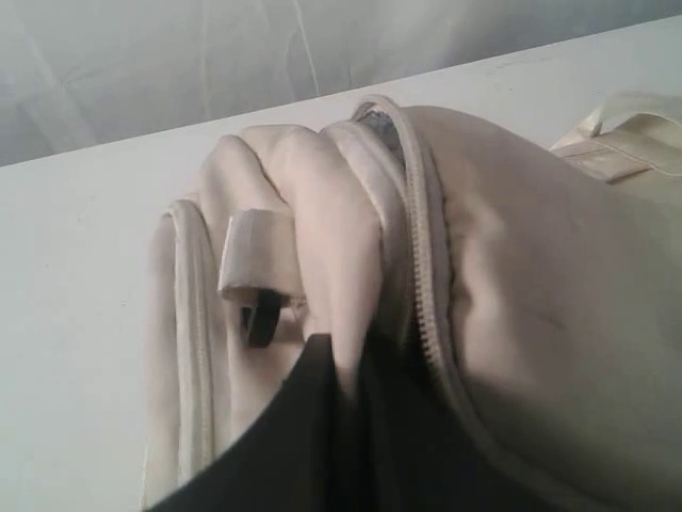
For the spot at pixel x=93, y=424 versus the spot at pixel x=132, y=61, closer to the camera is the spot at pixel x=93, y=424.
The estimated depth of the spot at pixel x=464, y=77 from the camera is 668 millimeters.
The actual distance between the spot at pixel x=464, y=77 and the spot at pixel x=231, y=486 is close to 668 millimeters.
